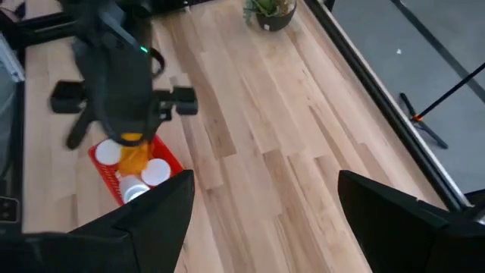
1. With sorted(objs, key=lambda o: -o.x), would the white cap seen at (155, 174) appear before or after a detection at the image's centre column?
After
2. If you counted objects on each side of the photo's vertical midline, which side's count, left or right, would leave out the white cap seen at (155, 174)?
Right
